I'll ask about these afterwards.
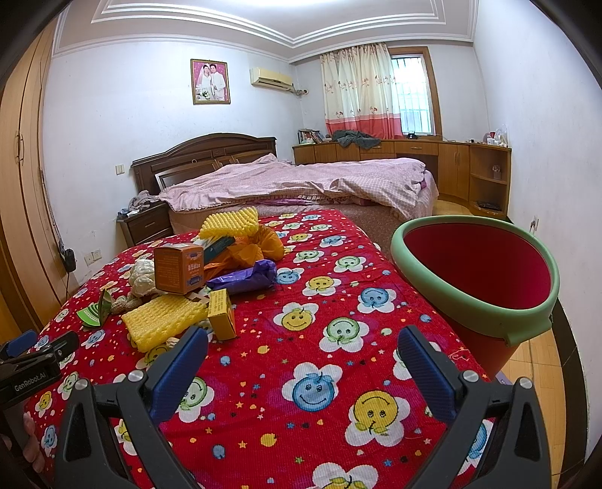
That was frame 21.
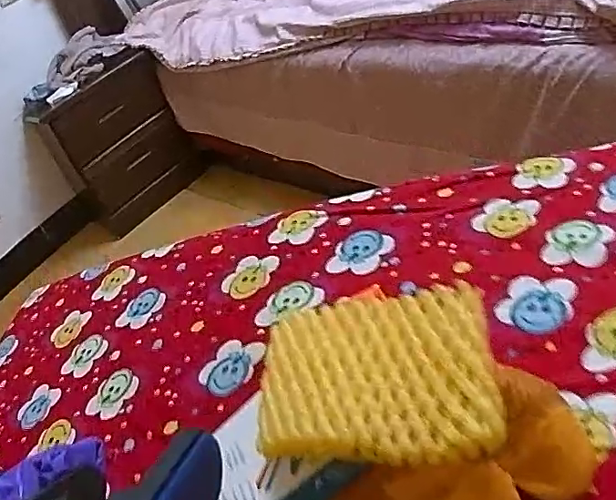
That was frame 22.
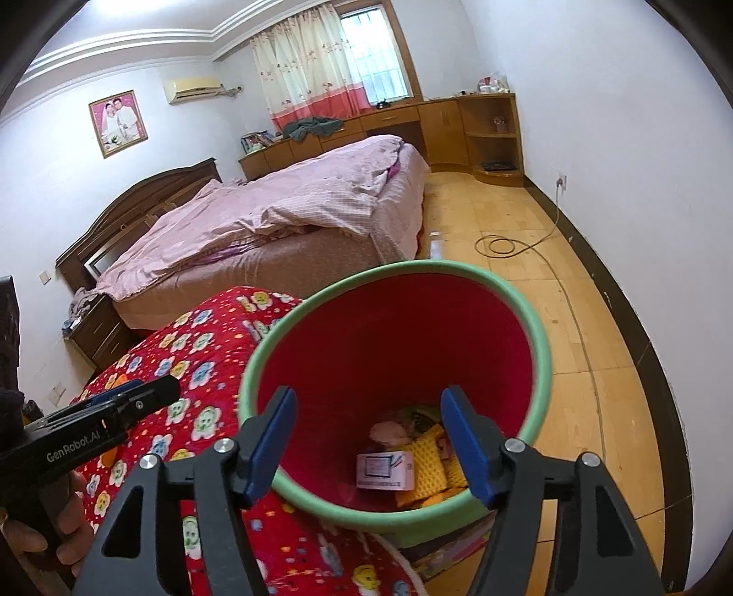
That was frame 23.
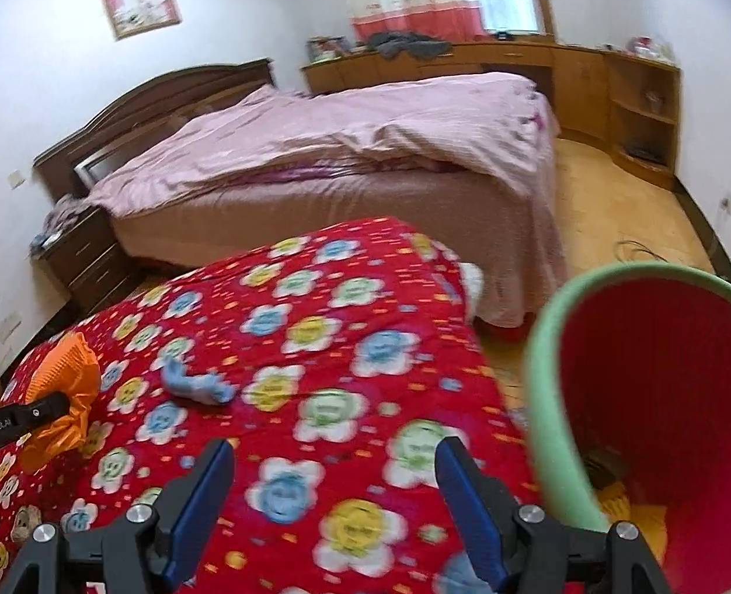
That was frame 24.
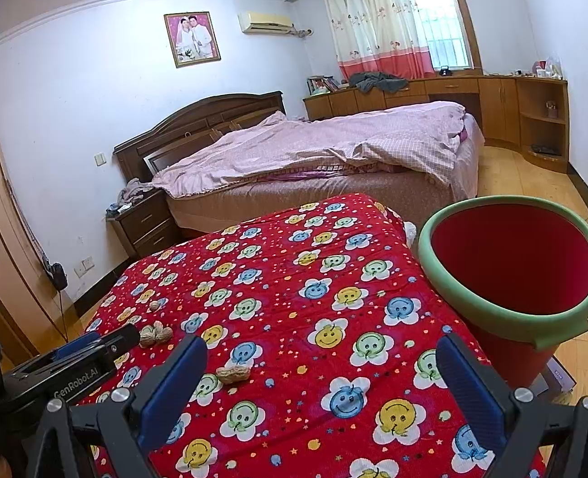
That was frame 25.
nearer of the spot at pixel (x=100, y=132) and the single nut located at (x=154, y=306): single nut located at (x=154, y=306)
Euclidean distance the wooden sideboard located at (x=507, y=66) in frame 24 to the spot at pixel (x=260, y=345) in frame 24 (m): 3.04
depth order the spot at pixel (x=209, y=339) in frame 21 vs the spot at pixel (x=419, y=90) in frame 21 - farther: spot at pixel (x=419, y=90) in frame 21
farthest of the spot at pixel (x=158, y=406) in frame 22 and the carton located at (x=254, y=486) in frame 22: spot at pixel (x=158, y=406) in frame 22
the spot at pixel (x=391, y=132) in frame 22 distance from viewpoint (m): 1.09
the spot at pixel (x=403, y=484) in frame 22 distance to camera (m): 0.17
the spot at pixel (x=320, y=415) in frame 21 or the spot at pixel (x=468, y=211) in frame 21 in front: spot at pixel (x=320, y=415) in frame 21
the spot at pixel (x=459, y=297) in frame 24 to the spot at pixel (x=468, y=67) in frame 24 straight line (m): 2.87
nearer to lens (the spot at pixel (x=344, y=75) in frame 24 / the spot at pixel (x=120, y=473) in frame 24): spot at pixel (x=120, y=473) in frame 24
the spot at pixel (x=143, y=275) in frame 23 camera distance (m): 1.19
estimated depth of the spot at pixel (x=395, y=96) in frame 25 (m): 2.80
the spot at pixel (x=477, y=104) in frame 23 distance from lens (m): 1.75
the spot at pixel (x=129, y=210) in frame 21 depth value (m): 1.56
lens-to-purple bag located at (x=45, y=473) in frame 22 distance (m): 0.20
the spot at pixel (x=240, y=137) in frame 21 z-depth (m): 2.58
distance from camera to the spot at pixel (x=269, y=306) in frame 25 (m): 0.31
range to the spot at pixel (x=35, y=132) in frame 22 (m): 1.91
